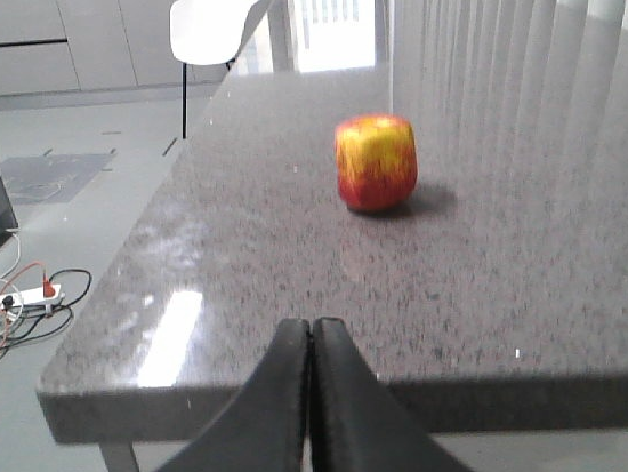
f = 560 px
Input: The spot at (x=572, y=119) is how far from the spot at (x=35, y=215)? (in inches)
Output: 95.3in or so.
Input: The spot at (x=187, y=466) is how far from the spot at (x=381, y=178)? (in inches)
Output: 14.0in or so.
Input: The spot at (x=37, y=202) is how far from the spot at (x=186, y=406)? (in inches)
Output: 103.4in or so.
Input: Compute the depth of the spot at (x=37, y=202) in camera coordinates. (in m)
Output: Around 2.610m.
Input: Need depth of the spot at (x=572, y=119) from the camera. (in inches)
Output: Somewhere near 23.0in.
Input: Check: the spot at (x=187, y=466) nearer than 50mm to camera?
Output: Nope
